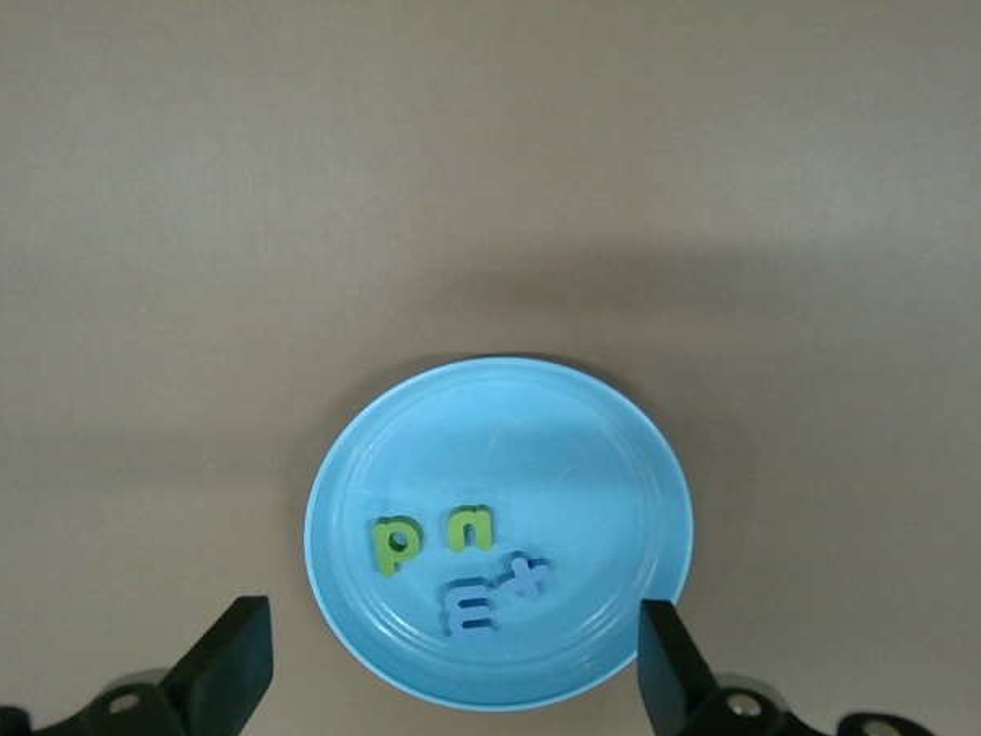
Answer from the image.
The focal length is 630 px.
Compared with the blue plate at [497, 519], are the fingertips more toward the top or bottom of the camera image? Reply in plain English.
The fingertips are closer to the bottom edge than the blue plate at [497, 519].
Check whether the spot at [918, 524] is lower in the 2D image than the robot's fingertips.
No.
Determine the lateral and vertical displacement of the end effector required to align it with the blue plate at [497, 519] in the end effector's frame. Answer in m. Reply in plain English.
To center the blue plate at [497, 519] on the tool axis, the gripper moves 0.012 m right and 0.020 m down.
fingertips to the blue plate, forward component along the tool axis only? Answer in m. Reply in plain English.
Ignoring sideways offset, the blue plate is ahead of the fingertips along the approach axis by 0.179 m.
